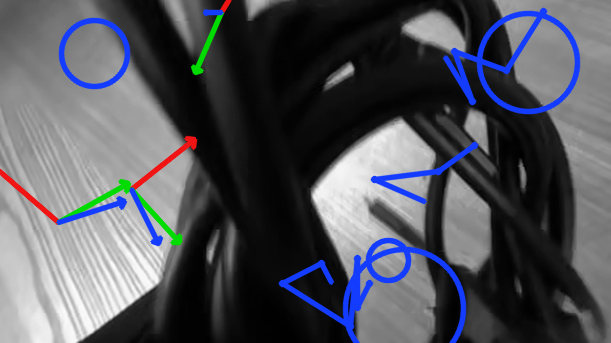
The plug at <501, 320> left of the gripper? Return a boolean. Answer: false
